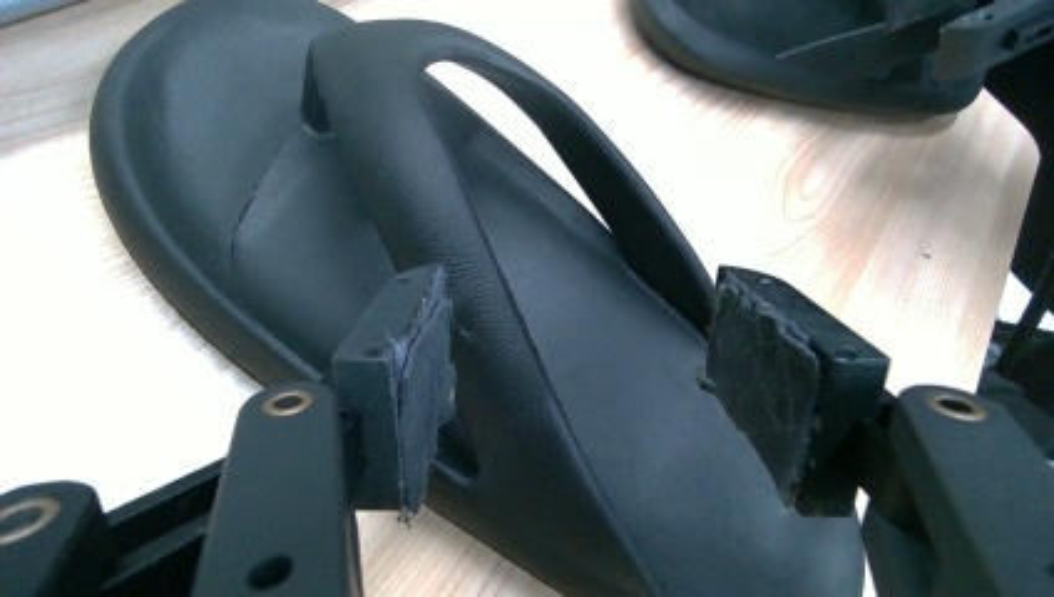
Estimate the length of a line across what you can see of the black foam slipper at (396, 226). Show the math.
Actual size ≈ 28.6 cm
Opposite edges: (138, 37), (860, 566)
Size in pixels = √((860 - 138)² + (566 - 37)²) = 895 px
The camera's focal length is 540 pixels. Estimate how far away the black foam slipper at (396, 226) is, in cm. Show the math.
Distance from the camera = focal length × actual size / size in pixels = 540 × 28.6 / 895 = 17.3 cm
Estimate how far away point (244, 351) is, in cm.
14.8
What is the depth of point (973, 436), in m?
0.060
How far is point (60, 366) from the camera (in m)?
0.139
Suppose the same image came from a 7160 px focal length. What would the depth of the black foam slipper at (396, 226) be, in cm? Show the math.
Distance from the camera = focal length × actual size / size in pixels = 7160 × 28.6 / 895 = 228.8 cm
